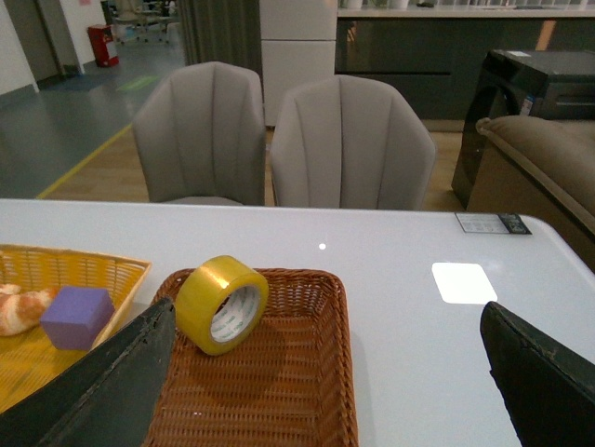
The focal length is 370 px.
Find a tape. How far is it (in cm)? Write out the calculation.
Position in the image: (221, 298)
Edge pixels: (189, 337), (251, 269)
Size in the image = sqrt((251 - 189)**2 + (337 - 269)**2) = 92 px
True size ~ 10.5 cm
Depth = focal length * true size / size in the image = 370 * 10.5 / 92 = 42.2 cm
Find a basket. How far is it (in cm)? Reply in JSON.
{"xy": [280, 390], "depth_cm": 43.4}
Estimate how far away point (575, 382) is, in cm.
7.0
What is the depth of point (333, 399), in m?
0.392
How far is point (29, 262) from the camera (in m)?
0.573
